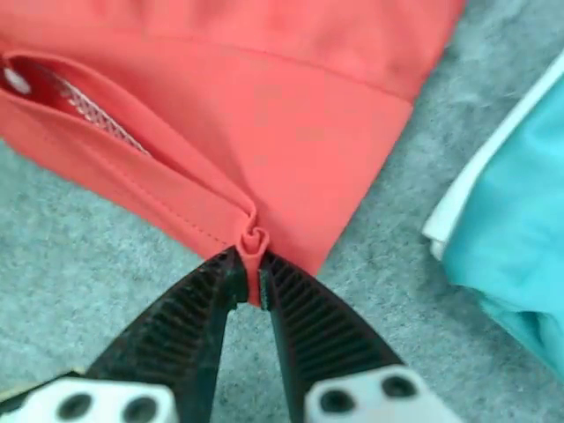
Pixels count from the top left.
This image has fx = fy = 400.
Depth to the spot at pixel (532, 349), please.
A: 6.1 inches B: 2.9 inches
A

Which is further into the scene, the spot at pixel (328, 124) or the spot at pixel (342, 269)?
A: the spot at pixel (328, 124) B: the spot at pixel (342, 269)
B

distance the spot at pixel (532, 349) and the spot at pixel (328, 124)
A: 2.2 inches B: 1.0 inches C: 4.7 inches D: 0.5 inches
C

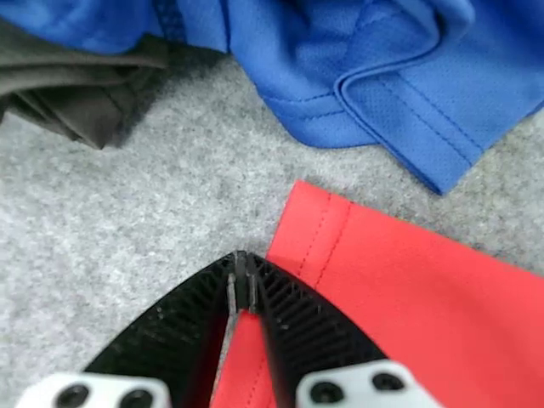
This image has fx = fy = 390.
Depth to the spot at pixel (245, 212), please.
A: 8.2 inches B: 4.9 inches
B

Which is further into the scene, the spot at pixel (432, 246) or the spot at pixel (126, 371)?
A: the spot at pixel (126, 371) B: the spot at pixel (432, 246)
B

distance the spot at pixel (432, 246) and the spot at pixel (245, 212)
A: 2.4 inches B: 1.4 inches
A

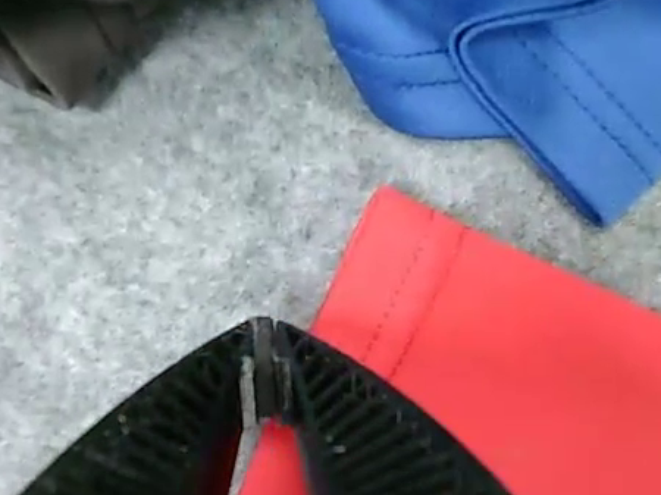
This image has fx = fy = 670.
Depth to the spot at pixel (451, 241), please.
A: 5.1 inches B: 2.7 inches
A

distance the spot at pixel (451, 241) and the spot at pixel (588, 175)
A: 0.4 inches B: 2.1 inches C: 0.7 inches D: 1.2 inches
D

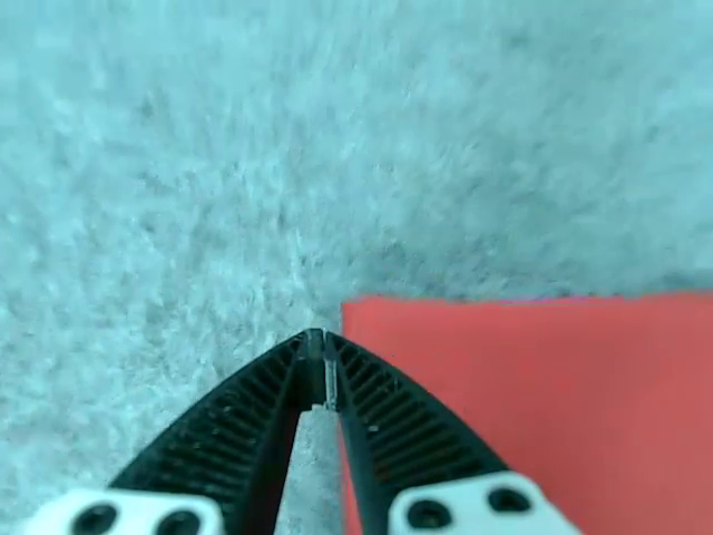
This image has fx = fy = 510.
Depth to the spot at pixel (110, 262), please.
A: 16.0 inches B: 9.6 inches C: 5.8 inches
C

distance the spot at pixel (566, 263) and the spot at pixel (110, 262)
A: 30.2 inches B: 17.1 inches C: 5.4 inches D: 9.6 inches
C

